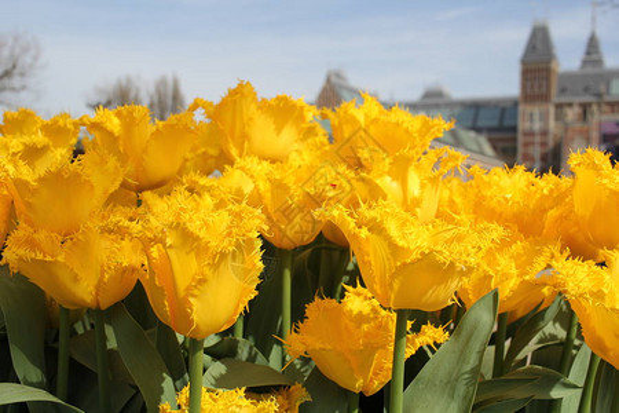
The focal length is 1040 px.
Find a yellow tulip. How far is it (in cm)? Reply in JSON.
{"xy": [411, 253], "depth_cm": 49.2}
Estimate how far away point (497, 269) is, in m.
0.554
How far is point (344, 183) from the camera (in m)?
0.594
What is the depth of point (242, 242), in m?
0.492
